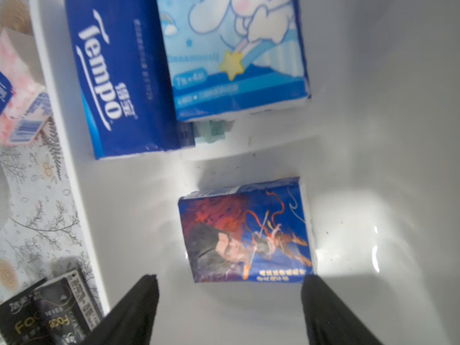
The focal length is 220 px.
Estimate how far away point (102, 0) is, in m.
0.090
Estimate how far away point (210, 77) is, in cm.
8.1
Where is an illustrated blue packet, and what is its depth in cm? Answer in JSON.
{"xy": [229, 12], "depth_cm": 7.4}
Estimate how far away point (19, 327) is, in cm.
20.4
